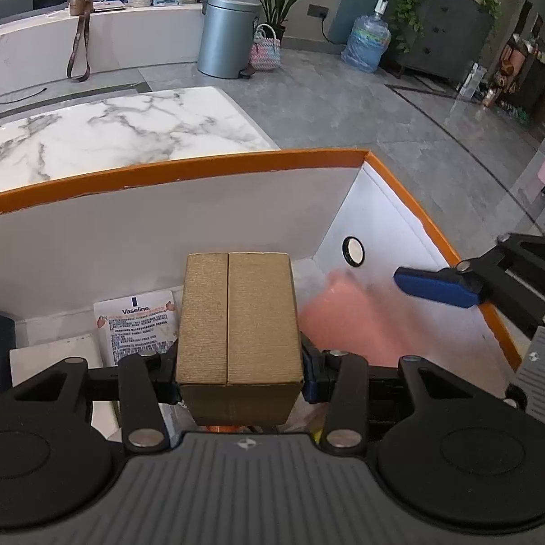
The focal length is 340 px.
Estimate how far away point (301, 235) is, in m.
0.257
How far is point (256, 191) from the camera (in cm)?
19.7
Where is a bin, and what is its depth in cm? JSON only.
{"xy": [230, 16], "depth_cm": 120.2}
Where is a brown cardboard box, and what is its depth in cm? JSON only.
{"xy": [238, 354], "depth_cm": 10.8}
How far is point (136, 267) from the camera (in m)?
0.210
